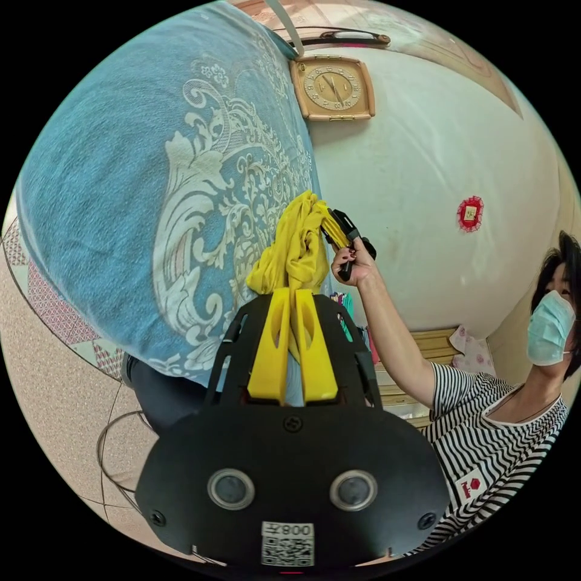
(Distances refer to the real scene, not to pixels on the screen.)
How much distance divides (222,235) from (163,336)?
0.137 m

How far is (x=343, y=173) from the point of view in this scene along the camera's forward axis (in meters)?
1.183

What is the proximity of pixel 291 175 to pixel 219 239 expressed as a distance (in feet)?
1.724

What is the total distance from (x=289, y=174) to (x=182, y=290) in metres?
0.579

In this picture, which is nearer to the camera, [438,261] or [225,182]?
[225,182]

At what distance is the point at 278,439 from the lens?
0.142 feet

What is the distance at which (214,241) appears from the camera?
181 mm

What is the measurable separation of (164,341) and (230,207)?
0.625ft

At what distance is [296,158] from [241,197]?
0.590m

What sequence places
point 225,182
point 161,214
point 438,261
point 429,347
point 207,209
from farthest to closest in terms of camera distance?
1. point 429,347
2. point 438,261
3. point 225,182
4. point 207,209
5. point 161,214

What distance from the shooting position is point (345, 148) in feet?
3.328

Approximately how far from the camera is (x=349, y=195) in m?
1.310

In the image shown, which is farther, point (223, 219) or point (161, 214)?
point (223, 219)

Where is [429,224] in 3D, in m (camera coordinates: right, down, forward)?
(1.401, -0.716, 1.296)

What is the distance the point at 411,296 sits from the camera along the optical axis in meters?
2.060

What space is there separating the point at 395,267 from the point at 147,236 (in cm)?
215.8

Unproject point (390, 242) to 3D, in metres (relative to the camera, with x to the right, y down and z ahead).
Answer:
(1.044, -0.558, 1.563)

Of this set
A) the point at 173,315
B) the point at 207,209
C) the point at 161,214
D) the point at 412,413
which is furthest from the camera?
the point at 412,413

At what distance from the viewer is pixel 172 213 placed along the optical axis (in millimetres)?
122

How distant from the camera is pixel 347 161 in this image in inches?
43.03

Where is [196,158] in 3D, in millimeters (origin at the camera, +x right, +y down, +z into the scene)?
(-107, -154, 136)

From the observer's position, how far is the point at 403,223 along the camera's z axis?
137.3 cm

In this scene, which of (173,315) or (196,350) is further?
(196,350)
